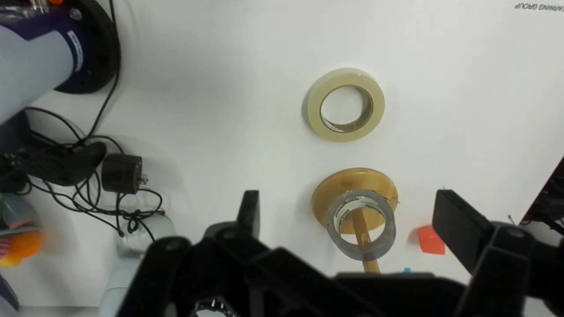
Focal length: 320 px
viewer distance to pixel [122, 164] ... 52.8 cm
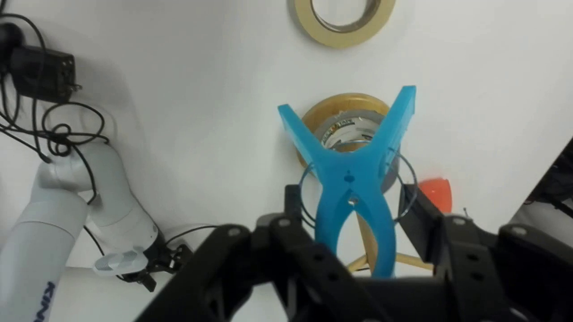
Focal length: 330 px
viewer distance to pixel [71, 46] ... 43.3 cm
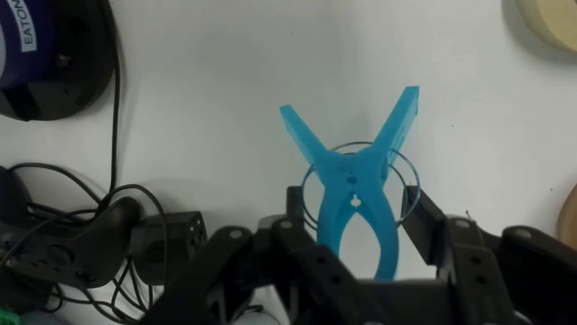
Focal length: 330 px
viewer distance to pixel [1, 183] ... 31.2 cm
